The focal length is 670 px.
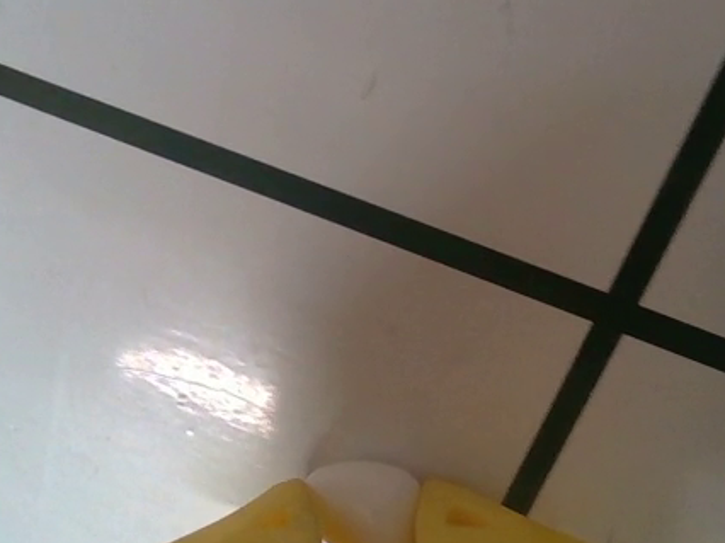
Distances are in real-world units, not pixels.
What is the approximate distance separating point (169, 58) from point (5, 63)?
0.075ft

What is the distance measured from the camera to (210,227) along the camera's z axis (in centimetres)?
8.8

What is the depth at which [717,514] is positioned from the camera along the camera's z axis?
0.087 meters

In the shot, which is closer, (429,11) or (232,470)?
(429,11)

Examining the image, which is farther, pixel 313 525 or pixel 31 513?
pixel 31 513

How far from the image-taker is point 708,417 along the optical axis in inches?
3.28

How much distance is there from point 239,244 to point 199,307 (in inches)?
0.43

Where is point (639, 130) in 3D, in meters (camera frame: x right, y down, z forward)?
(0.031, -0.016, 0.075)

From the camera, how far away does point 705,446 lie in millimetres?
84

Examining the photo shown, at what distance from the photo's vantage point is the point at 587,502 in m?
0.090

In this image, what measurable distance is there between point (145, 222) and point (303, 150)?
24 millimetres

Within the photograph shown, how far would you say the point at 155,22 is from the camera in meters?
0.081

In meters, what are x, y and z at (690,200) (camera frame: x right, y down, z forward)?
(0.037, -0.008, 0.076)

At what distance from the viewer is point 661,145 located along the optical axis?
7.5cm

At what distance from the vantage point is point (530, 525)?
77 mm

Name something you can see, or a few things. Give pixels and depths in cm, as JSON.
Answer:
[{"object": "white earbud", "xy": [365, 516], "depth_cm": 9.0}]

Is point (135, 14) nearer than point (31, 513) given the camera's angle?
Yes

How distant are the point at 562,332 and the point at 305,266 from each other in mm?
33
